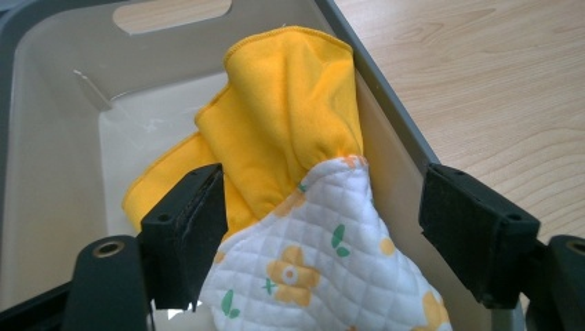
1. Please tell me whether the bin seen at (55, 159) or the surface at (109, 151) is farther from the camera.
the surface at (109, 151)
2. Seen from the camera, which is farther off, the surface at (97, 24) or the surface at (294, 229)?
the surface at (97, 24)
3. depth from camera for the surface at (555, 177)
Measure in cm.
24 cm
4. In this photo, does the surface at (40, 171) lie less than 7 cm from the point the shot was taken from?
no
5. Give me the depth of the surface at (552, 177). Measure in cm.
24 cm
